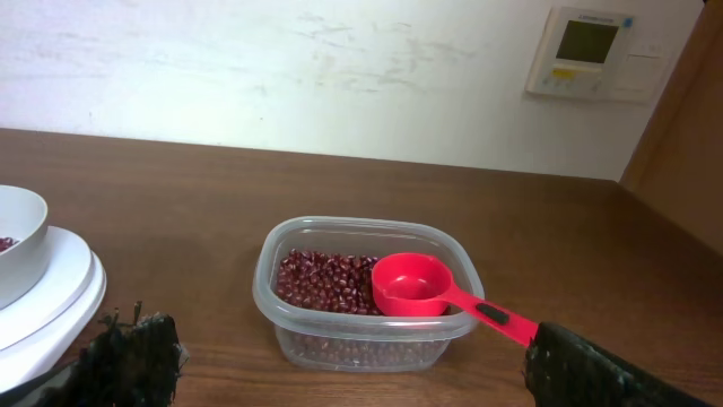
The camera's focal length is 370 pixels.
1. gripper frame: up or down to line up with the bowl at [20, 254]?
down
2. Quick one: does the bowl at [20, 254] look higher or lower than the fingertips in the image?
higher
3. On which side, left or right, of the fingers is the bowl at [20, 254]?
left
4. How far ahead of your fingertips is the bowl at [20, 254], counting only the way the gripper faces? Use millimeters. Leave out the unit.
123
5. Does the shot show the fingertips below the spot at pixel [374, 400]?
no
